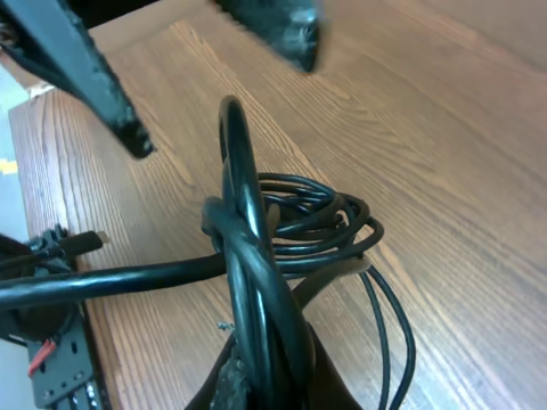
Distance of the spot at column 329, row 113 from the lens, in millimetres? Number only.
585

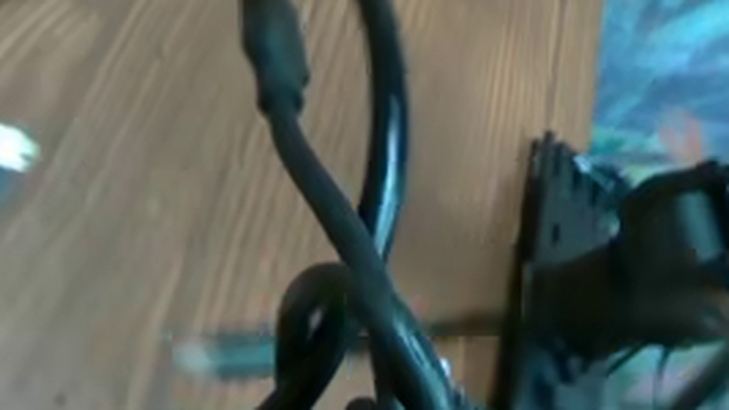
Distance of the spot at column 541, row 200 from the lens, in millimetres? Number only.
603

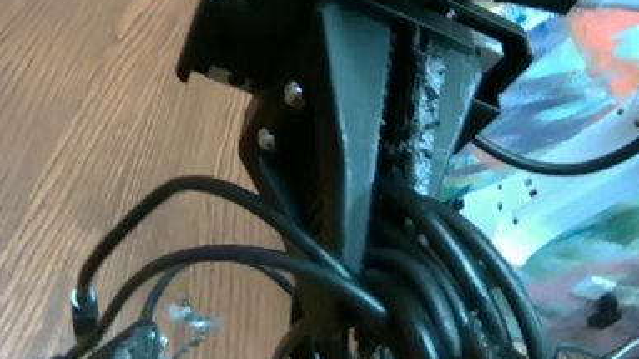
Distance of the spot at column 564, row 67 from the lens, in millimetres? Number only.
1026

